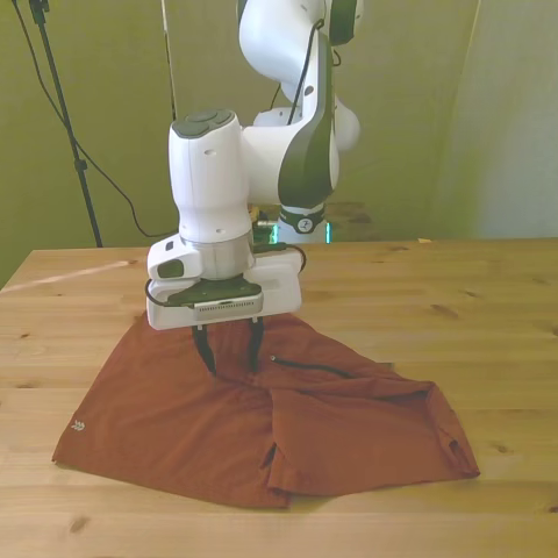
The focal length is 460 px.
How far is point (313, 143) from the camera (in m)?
0.514
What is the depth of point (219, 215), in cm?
50.0
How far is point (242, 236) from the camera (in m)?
0.525
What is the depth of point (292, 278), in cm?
57.4
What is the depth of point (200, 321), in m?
0.601
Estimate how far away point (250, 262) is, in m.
0.553
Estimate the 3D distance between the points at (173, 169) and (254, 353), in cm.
28.2
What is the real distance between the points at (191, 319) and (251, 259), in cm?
11.3
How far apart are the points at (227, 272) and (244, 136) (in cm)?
16.6
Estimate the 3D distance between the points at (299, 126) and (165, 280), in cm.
24.4
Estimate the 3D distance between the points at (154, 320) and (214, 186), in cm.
20.0
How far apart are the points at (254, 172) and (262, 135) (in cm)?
4.6
